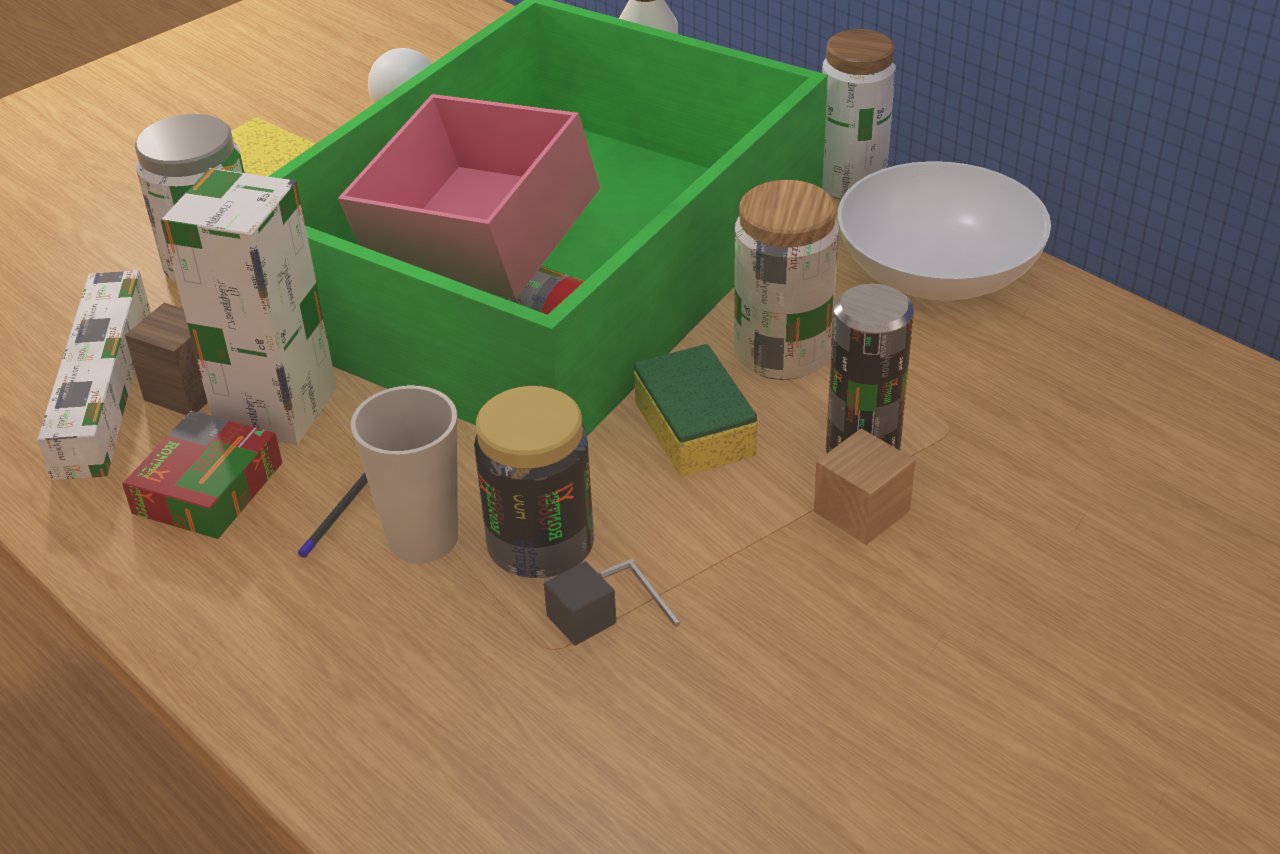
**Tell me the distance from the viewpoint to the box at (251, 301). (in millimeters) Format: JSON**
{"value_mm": 1127}

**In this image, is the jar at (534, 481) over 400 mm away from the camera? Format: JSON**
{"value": true}

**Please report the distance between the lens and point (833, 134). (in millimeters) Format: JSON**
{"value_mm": 1394}

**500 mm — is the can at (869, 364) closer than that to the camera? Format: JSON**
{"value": false}

